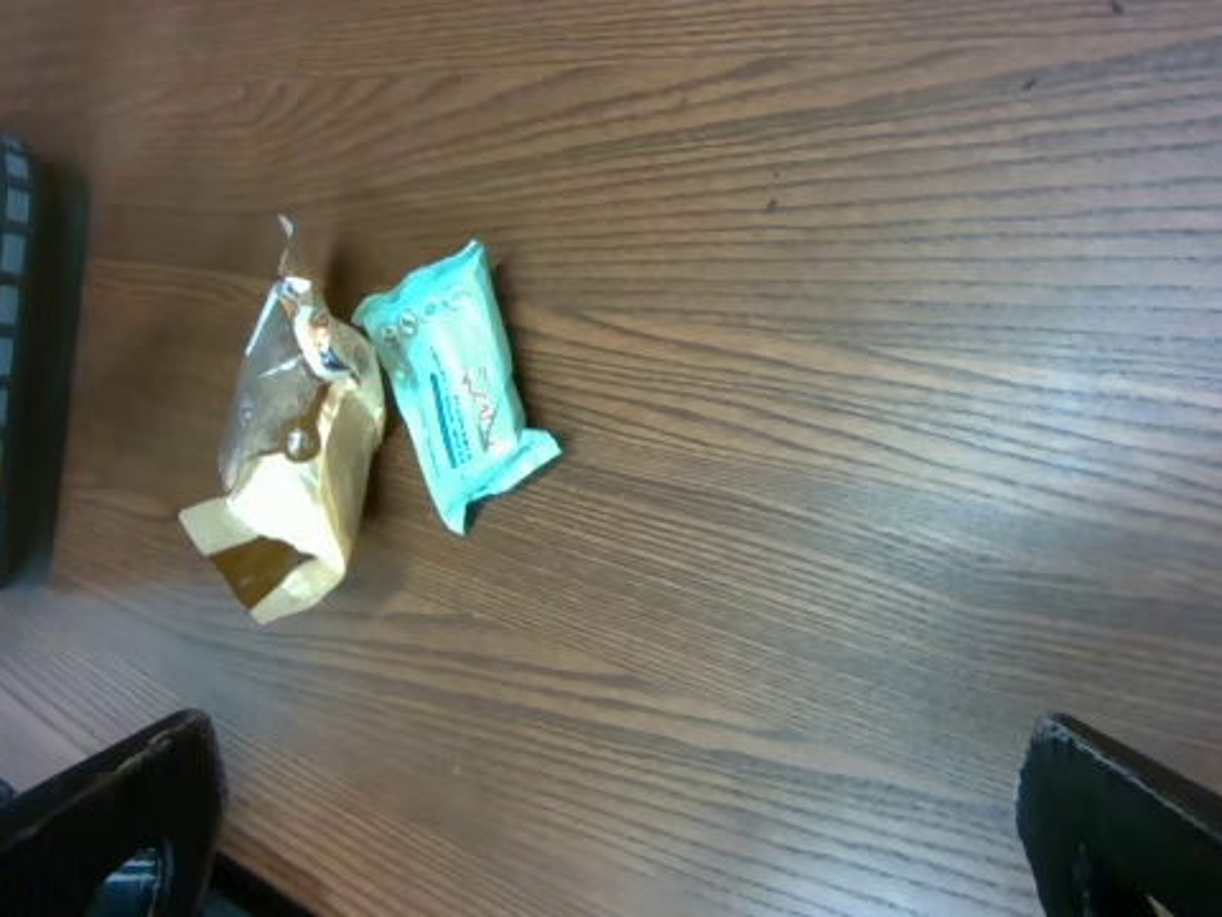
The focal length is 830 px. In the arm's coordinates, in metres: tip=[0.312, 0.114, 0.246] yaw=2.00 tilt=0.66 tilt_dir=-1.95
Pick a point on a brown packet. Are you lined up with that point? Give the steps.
Brown packet: pixel (276, 531)
Going straight down, the gripper lands at: (928, 563)
Error right in the picture ≈ -0.307 m
Error up in the picture ≈ 0.005 m
Picture right, in the arm's axes = (cos(yaw), sin(yaw)) = (cos(2.00), sin(2.00)) = (-0.416, 0.909)
Picture up, in the arm's axes = (-sin(yaw), cos(yaw)) = (-0.909, -0.416)
Move = error right × picture right + error up × picture up = -0.307 × (-0.416, 0.909) + 0.005 × (-0.909, -0.416) = (0.123, -0.281) m
New position = tip + move = (0.312, 0.114) + (0.123, -0.281) = (0.435, -0.167) m
Length of the move = √(0.123² + (-0.281)²) = 0.307 m
Lined up (within 0.02 m)? 0.307 ≥ 0.02, so no
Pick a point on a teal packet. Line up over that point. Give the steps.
Teal packet: pixel (434, 327)
Going straight down, the gripper lands at: (928, 563)
Error right in the picture ≈ -0.225 m
Error up in the picture ≈ 0.106 m
Picture right, in the arm's axes = (cos(yaw), sin(yaw)) = (cos(2.00), sin(2.00)) = (-0.416, 0.909)
Picture up, in the arm's axes = (-sin(yaw), cos(yaw)) = (-0.909, -0.416)
Move = error right × picture right + error up × picture up = -0.225 × (-0.416, 0.909) + 0.106 × (-0.909, -0.416) = (-0.003, -0.249) m
New position = tip + move = (0.312, 0.114) + (-0.003, -0.249) = (0.309, -0.135) m
Length of the move = √((-0.003)² + (-0.249)²) = 0.249 m
Already lined up (within 0.02 m)? 0.249 ≥ 0.02, so no
